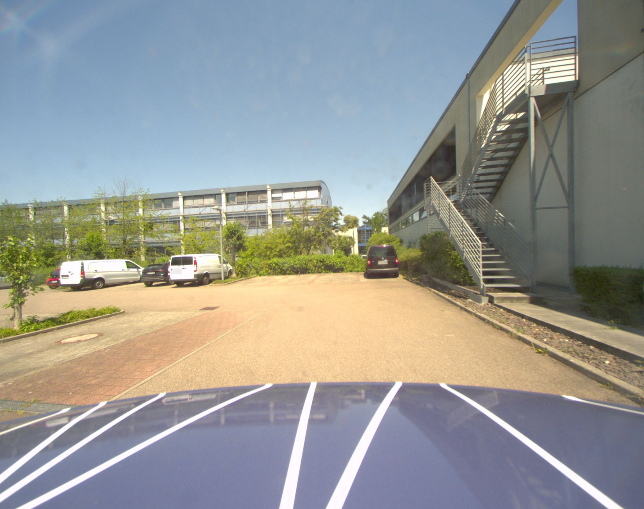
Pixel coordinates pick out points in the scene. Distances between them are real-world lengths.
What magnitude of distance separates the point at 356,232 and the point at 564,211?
5927 centimetres

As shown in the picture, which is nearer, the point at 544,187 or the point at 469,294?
the point at 544,187

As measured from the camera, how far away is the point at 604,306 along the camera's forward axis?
14.4 ft

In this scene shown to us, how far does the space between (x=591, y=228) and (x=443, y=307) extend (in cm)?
371

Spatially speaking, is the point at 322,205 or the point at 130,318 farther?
the point at 322,205

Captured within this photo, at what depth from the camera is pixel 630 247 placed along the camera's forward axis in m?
5.17

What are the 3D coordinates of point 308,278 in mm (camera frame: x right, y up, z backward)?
(-1003, -1609, -17185)

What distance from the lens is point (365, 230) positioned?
66.2m

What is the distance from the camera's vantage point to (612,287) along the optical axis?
4.27 metres

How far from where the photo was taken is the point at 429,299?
28.4 feet

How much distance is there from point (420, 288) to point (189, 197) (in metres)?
31.9

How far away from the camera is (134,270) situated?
59.6ft

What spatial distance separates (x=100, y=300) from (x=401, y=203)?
29.4 metres

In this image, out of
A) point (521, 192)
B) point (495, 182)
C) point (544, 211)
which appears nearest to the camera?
point (544, 211)

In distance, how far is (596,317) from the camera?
457 cm

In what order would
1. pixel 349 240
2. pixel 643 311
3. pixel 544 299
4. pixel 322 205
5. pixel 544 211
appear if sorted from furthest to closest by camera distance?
pixel 349 240 > pixel 322 205 > pixel 544 211 > pixel 544 299 > pixel 643 311

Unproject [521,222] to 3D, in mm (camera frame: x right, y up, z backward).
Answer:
(6462, 1028, -8391)

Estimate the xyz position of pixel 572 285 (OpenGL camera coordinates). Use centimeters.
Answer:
(475, -59, -494)

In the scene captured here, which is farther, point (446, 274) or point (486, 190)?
point (486, 190)

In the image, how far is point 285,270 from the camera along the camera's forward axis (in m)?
18.8

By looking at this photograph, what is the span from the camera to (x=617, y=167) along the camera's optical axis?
17.8ft

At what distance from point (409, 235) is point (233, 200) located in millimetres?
25130

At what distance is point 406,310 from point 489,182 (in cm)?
687
